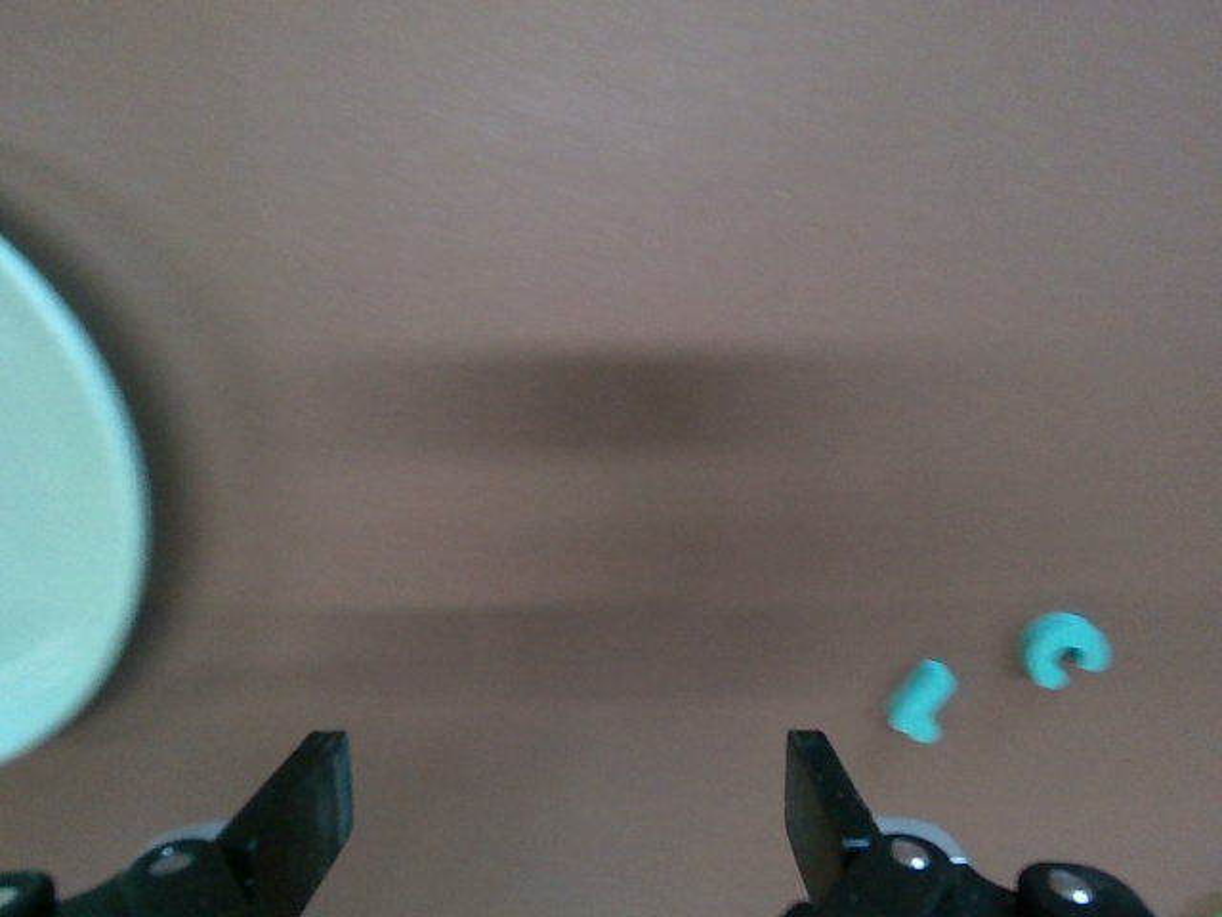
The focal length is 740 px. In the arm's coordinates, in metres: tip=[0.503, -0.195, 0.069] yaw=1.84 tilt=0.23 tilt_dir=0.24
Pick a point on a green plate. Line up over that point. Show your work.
Green plate: at (73, 482)
Spot straight below the gripper: (585, 583)
Error right in the picture ≈ -0.153 m
Error up in the picture ≈ 0.041 m
Picture right, in the arm's axes = (cos(yaw), sin(yaw)) = (cos(1.84), sin(1.84)) = (-0.266, 0.964)
Picture up, in the arm's axes = (-sin(yaw), cos(yaw)) = (-0.964, -0.266)
Move = error right × picture right + error up × picture up = -0.153 × (-0.266, 0.964) + 0.041 × (-0.964, -0.266) = (0.001, -0.158) m
Goal = tip + move = (0.503, -0.195) + (0.001, -0.158) = (0.504, -0.353) m
Length of the move = √(0.001² + (-0.158)²) = 0.158 m
Lined up before the move (within 0.02 m)? 0.158 ≥ 0.02, so no
